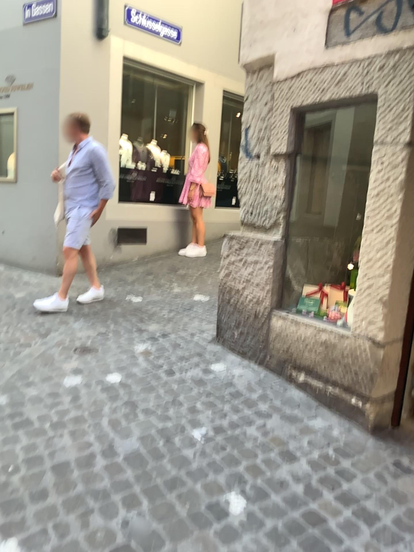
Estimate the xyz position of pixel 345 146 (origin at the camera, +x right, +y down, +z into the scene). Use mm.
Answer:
(849, -791, 2840)

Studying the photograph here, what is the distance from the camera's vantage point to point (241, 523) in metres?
1.75

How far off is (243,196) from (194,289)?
1.86m

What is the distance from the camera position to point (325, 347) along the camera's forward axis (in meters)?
2.63

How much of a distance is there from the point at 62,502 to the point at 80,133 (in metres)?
3.14

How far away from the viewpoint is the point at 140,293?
470 cm

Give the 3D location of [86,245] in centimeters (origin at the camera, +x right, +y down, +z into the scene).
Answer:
(-112, -26, 423)

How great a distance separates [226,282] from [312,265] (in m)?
0.63

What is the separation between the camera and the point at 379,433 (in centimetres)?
249

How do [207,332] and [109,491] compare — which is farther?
[207,332]

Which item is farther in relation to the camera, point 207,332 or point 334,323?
point 207,332

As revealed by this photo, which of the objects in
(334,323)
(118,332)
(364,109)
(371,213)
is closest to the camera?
(371,213)

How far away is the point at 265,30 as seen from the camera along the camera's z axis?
113 inches

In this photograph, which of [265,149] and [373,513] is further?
[265,149]

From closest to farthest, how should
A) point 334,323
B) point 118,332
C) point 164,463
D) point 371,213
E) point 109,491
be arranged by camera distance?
point 109,491, point 164,463, point 371,213, point 334,323, point 118,332

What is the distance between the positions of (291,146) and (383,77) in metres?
0.71

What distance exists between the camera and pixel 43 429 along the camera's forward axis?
225 cm

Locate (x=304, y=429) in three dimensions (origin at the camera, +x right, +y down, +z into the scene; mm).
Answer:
(511, 822, 2436)

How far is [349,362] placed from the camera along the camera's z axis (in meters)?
2.50

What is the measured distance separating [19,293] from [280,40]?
129 inches

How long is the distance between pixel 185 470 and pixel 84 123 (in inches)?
124

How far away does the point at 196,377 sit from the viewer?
9.50ft

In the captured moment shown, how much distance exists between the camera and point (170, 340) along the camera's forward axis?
136 inches
